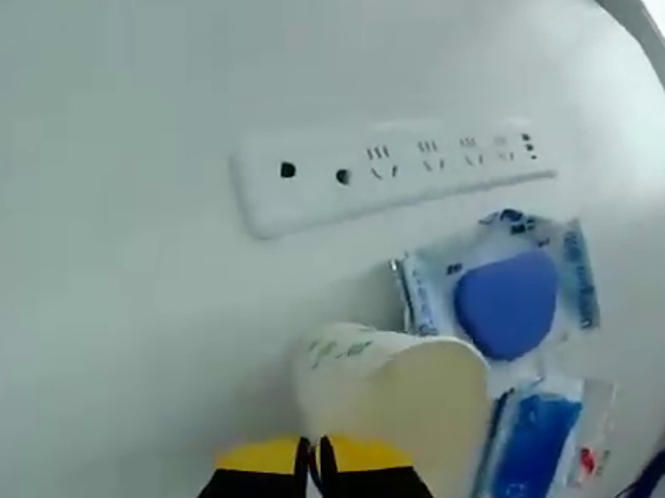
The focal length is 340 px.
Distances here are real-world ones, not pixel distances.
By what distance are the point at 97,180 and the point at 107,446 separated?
17.4 cm

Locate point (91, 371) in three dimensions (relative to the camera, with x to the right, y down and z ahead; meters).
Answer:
(-0.150, 0.073, 0.159)

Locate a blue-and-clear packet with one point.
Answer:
[537, 438]

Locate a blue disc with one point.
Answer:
(505, 295)

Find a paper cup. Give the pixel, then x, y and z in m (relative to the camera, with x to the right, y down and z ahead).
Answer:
(395, 392), at (0.021, 0.047, 0.103)

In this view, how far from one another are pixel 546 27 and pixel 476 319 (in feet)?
1.56

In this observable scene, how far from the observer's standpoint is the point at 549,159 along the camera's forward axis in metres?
0.28

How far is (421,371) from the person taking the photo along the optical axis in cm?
10.4

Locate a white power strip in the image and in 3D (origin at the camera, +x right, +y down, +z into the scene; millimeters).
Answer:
(386,173), at (37, -52, 224)

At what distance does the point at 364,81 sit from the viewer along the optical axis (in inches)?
9.32

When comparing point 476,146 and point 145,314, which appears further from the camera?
point 476,146

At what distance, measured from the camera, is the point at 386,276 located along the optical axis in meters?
0.21

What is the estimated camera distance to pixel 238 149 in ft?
0.67

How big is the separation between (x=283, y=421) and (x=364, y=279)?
0.336 feet

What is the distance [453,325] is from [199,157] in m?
0.19

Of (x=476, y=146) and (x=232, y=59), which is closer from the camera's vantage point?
(x=232, y=59)

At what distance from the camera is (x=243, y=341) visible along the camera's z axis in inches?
7.39

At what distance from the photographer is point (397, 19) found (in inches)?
10.26

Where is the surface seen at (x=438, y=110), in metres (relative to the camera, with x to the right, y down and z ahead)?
(0.087, -0.115, 0.251)

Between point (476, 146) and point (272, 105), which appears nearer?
point (272, 105)

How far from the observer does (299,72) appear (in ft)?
0.74
